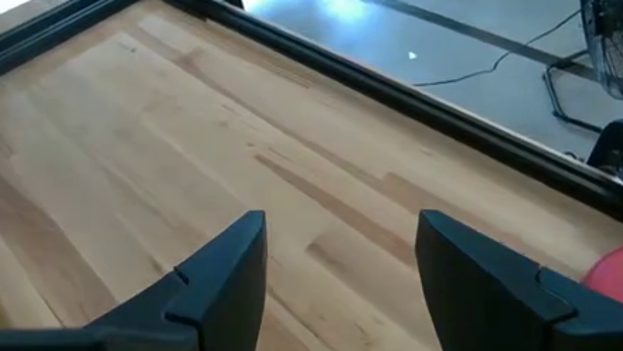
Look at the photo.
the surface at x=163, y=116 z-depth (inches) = 20.6
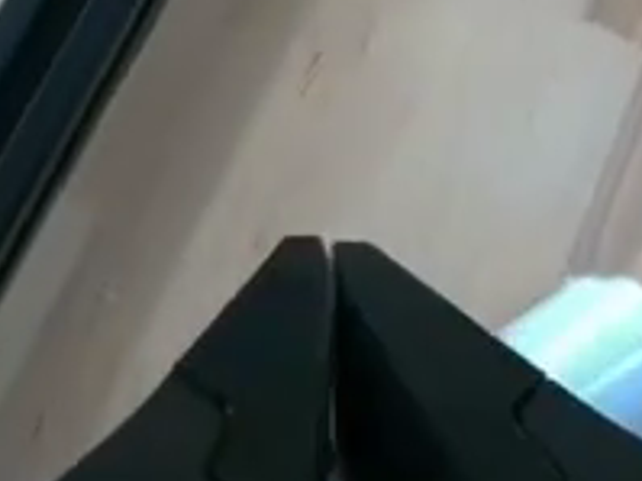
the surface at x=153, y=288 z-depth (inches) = 7.2
